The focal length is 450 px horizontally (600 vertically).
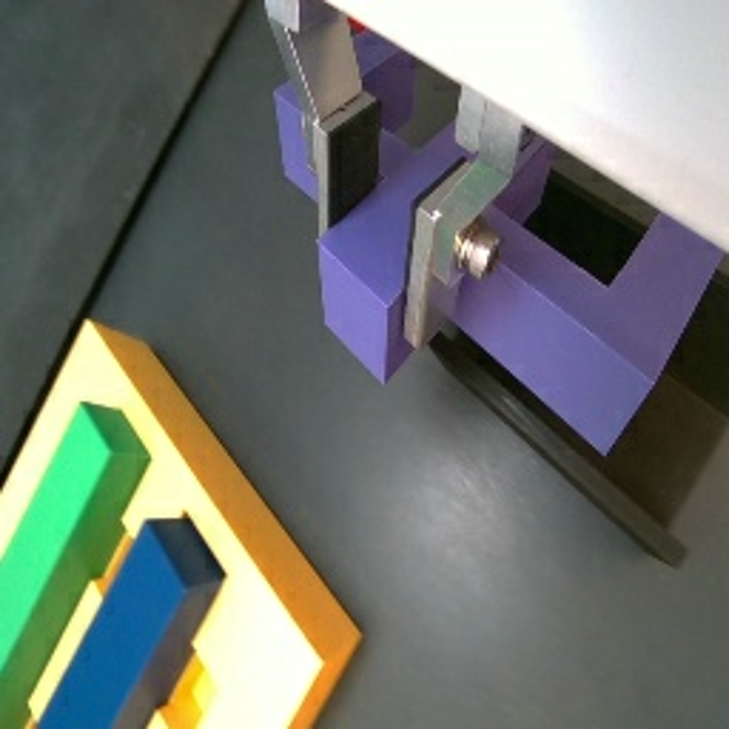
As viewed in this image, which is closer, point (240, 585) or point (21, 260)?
point (240, 585)

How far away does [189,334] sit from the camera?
0.335 meters

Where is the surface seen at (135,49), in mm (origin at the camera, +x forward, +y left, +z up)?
(346, 173, 187)

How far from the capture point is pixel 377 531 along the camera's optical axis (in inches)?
10.11

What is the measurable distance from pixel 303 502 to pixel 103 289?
240 millimetres

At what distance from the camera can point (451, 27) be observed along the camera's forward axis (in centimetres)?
7.6

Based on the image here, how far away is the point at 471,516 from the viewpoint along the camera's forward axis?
239mm

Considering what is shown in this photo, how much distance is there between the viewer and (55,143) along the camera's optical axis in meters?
0.344

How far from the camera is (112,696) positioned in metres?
0.210

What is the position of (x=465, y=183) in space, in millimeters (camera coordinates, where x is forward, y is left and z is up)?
(118, -29, 37)

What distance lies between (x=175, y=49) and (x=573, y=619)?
402 millimetres

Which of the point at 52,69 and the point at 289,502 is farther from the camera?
the point at 52,69

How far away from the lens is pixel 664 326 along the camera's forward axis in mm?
131

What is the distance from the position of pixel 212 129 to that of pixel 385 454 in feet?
0.812

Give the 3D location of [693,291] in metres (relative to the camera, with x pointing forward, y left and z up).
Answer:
(0.137, -0.105, 0.018)

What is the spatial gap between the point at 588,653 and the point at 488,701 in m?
0.051

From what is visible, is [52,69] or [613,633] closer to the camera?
[613,633]

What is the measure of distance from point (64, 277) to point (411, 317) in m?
0.346

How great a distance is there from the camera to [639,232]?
7.67 inches

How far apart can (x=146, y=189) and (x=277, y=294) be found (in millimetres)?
163

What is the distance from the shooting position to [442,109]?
28.4 centimetres

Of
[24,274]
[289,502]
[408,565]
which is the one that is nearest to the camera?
[408,565]

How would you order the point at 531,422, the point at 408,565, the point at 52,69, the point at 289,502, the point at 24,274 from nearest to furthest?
the point at 531,422, the point at 408,565, the point at 289,502, the point at 52,69, the point at 24,274
